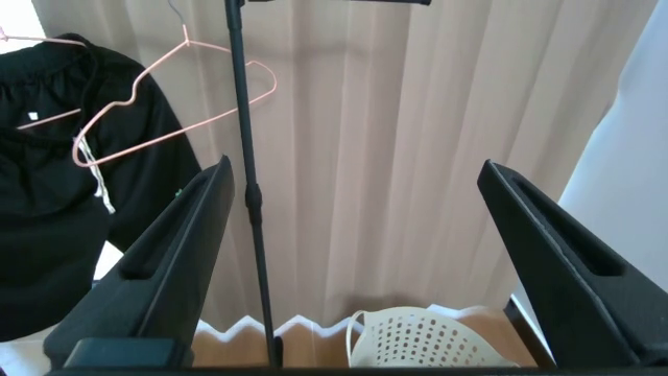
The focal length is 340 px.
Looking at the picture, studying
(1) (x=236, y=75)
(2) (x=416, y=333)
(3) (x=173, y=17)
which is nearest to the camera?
(1) (x=236, y=75)

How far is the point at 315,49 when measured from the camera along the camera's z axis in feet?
2.51

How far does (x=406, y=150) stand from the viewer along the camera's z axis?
936 mm

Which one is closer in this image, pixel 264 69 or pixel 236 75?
pixel 236 75

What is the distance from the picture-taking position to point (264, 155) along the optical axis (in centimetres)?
89.2

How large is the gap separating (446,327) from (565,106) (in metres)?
0.74

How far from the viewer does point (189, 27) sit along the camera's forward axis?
2.367 feet

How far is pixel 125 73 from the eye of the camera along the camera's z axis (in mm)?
620

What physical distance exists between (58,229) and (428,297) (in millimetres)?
1201

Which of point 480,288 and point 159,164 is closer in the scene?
point 159,164

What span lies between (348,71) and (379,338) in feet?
2.68

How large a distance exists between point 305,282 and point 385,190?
19.15 inches

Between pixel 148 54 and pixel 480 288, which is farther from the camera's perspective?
pixel 480 288

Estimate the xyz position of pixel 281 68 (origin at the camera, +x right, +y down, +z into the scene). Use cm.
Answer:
(-11.9, -28.5, 78.2)

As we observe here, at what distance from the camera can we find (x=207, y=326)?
1315 mm

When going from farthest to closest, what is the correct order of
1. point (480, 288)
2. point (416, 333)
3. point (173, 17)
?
point (480, 288) > point (416, 333) > point (173, 17)

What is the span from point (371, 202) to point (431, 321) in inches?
17.01

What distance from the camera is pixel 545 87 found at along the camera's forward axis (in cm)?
88.0

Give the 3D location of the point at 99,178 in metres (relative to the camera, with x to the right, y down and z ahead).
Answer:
(-0.441, -0.025, 0.632)

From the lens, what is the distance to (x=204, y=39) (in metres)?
0.74

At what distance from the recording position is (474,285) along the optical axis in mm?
1341

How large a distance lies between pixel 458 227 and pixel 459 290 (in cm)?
36.1

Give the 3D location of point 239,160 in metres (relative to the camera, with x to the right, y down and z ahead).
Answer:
(-0.251, -0.082, 0.911)
